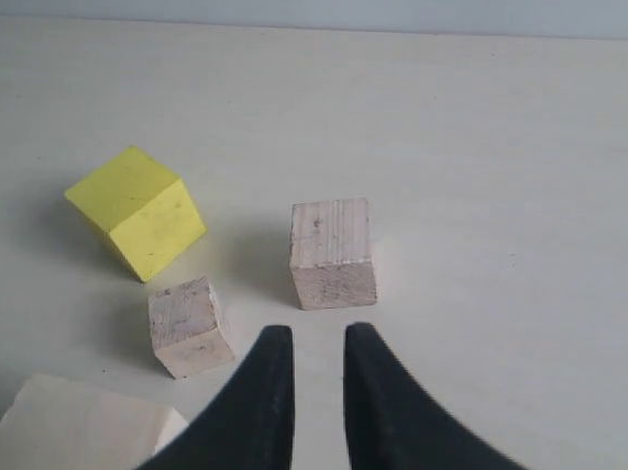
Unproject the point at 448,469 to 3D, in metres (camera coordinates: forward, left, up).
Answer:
(0.067, -0.016, -0.028)

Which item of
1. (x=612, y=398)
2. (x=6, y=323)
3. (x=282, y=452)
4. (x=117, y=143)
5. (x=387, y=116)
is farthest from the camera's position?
(x=117, y=143)

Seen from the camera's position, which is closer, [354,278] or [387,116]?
[354,278]

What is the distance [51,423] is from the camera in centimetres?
25.1

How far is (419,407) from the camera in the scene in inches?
3.27

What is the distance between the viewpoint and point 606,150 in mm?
397

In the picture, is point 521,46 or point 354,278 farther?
point 521,46

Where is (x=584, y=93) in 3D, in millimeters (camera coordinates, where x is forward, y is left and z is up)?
(437, -217, 114)

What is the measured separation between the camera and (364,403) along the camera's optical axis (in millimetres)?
89

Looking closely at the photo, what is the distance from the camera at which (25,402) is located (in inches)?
10.25

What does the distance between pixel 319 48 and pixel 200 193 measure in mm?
206

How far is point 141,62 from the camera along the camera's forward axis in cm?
58.2

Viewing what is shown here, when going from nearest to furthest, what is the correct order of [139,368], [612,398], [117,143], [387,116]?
[612,398] < [139,368] < [387,116] < [117,143]

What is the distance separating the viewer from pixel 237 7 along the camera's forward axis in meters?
0.57

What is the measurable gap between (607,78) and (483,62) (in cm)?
10.1

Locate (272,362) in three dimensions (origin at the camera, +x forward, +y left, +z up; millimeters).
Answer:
(98, 7, -23)

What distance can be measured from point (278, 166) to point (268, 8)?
215mm

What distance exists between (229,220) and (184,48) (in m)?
0.26

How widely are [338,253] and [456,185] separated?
0.13 meters

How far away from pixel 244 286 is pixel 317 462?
0.423ft

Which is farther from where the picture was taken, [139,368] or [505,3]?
[505,3]

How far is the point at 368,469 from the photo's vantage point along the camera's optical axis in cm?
8.5

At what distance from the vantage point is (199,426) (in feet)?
0.26
